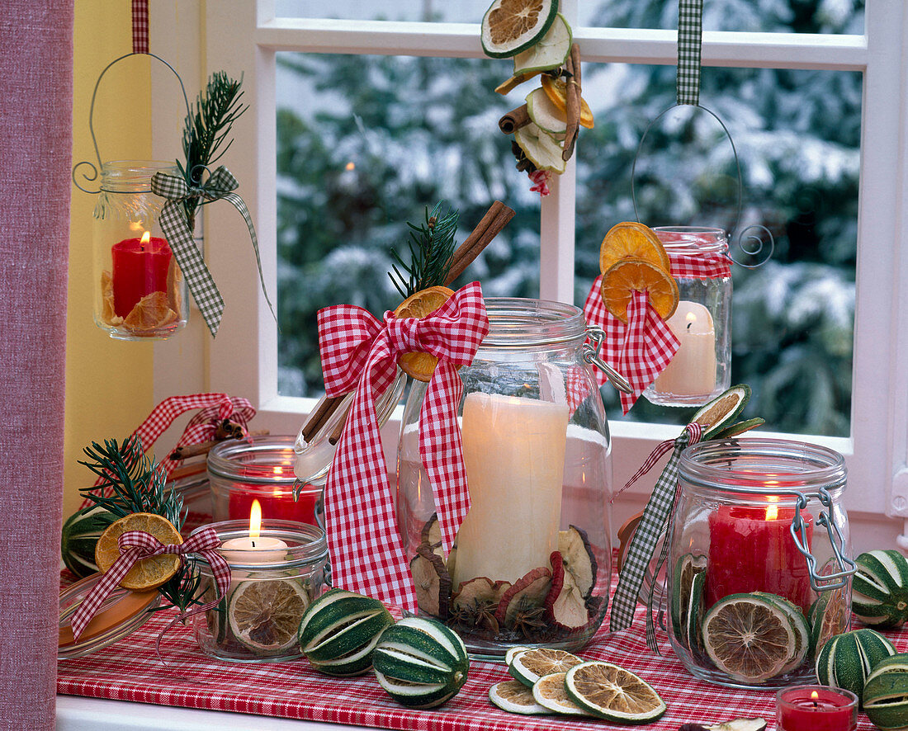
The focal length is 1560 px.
For my lab report, what is the width of the white pillar candle at <511, 485>?
a) 3.6 cm b) 5.3 cm
=> b
Width across the glass preserving jar at <519, 488>, please.
a) 12.0 cm b) 5.8 cm c) 2.8 cm d) 24.8 cm
=> a
what is distance between the white pillar candle at <511, 485> and the glass preserving jar at <519, 488>
Report lengths in cm.
=> 0.5 cm
What would a ruler say the fir branch sprig at <141, 496> is, lengthwise?
a) 37.6 cm b) 11.2 cm c) 16.7 cm d) 25.1 cm
=> b
